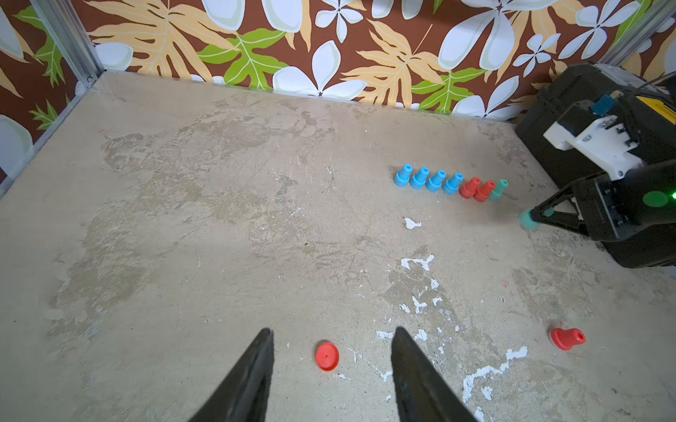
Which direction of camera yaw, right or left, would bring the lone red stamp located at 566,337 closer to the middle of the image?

right

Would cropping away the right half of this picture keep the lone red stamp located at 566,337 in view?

no

